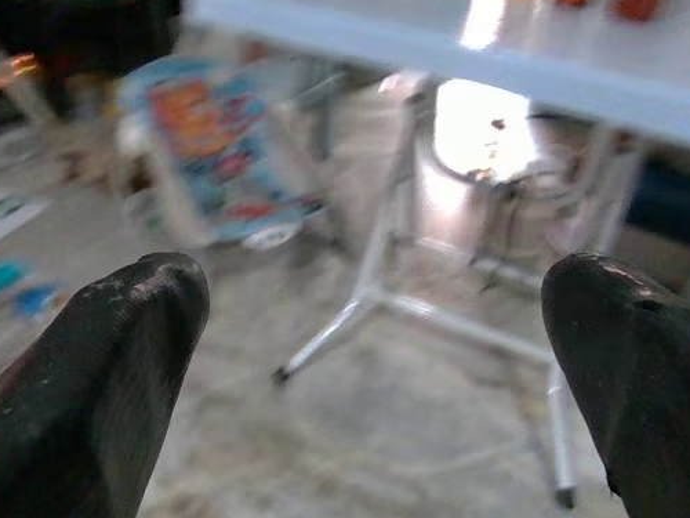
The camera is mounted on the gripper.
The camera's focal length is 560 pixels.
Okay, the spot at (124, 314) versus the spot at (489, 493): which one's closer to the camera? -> the spot at (124, 314)
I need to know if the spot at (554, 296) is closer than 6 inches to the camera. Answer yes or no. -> yes
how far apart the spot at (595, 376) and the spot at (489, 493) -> 37.2 inches
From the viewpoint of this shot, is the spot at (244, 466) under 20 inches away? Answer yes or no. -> no
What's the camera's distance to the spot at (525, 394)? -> 42.7 inches
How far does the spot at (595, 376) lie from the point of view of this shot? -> 3.4 inches
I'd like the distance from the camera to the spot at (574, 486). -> 36.7 inches
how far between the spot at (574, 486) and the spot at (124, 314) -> 40.1 inches
